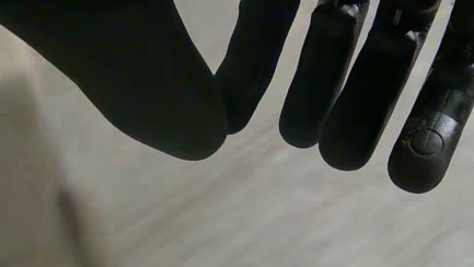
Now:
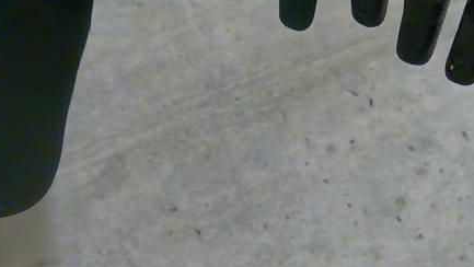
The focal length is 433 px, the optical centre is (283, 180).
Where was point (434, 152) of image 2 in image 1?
out of view
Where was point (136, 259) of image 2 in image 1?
out of view
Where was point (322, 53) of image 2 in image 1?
[137, 215]
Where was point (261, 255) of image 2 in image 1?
out of view
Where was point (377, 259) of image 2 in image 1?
out of view
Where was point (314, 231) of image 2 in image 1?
out of view
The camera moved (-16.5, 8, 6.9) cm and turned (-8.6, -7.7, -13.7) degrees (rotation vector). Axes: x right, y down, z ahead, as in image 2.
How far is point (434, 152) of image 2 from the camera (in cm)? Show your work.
Same point in image 1: out of view, so can't triangulate
Depth by eye ≈ 53.3 cm
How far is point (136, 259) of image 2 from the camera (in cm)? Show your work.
Same point in image 1: out of view, so can't triangulate
Depth by eye ≈ 49.4 cm
